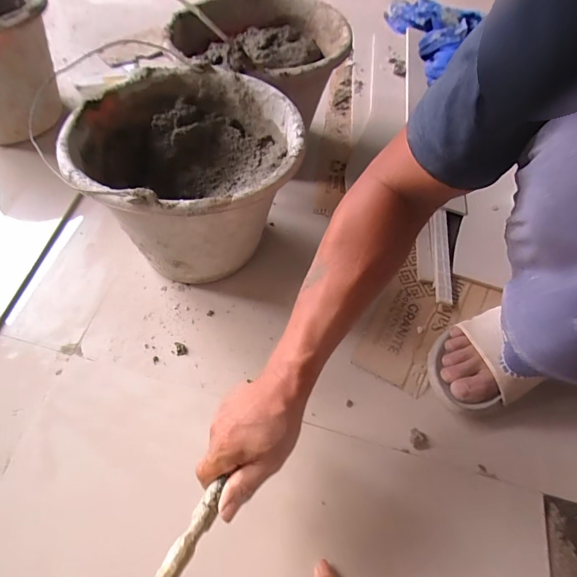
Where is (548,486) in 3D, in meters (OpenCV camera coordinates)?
(0.290, 0.228, 0.452)

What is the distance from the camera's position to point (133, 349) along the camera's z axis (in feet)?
1.593

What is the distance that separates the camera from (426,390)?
1.633ft

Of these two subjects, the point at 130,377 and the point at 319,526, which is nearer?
the point at 319,526

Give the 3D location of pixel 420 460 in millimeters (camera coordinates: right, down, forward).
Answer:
(151, 204, 449)

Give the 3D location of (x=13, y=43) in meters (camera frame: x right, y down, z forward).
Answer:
(-0.473, -0.418, 0.603)

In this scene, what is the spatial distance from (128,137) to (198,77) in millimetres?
124

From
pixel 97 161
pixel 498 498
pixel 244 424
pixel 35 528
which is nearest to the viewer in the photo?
pixel 244 424

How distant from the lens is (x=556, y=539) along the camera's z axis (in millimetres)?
422

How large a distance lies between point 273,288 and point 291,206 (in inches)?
6.37

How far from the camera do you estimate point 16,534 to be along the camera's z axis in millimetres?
351

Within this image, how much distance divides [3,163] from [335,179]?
650 millimetres

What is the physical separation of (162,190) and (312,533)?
491 mm

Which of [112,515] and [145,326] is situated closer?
[112,515]

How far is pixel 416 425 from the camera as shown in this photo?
0.471 meters

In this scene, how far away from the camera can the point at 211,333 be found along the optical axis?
1.670ft

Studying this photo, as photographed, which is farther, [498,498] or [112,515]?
[498,498]

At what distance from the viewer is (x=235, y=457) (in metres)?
0.299

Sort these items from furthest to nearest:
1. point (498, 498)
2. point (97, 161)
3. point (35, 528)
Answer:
point (97, 161) → point (498, 498) → point (35, 528)

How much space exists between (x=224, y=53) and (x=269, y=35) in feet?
0.271

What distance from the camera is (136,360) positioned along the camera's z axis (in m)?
0.478

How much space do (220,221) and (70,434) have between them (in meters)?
0.320

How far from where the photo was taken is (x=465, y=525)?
0.425m
